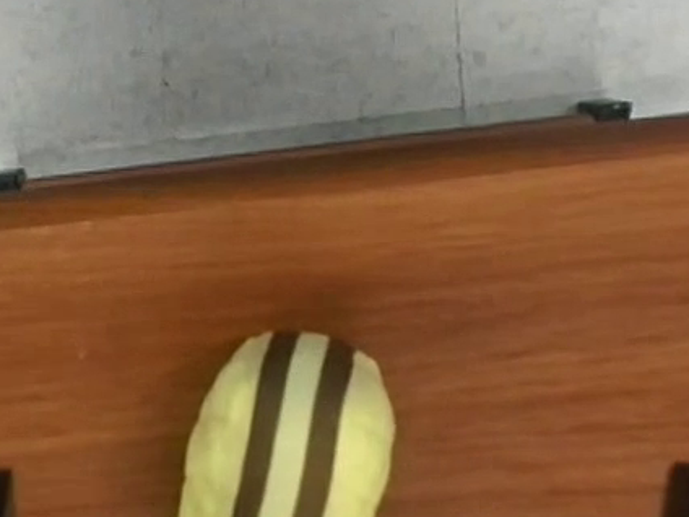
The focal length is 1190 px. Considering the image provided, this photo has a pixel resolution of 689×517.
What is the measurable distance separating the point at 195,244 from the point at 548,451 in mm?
113

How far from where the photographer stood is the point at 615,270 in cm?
33.4

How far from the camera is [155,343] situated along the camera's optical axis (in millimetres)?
322

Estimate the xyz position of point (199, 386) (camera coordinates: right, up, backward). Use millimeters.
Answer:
(-40, -35, -325)

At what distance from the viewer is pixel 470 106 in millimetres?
1063

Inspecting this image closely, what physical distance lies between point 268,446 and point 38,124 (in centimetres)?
81.7

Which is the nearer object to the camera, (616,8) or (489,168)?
(489,168)

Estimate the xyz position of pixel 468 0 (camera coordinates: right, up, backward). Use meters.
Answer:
(0.097, 0.210, -1.050)

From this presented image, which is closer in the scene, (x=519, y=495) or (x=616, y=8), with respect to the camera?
(x=519, y=495)

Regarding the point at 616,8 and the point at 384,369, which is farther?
the point at 616,8

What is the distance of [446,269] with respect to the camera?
32.8cm

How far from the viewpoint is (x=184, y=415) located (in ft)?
1.07

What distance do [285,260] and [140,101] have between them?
2.444 feet

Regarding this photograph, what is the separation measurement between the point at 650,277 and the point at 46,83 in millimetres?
785

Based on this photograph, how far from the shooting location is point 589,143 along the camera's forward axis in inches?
13.14

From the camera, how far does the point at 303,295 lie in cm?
32.4

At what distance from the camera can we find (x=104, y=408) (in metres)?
0.32

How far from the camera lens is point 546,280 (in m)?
0.33

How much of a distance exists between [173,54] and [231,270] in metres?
0.74

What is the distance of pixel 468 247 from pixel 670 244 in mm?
52

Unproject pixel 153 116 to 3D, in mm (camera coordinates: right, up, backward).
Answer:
(-166, 123, -1040)
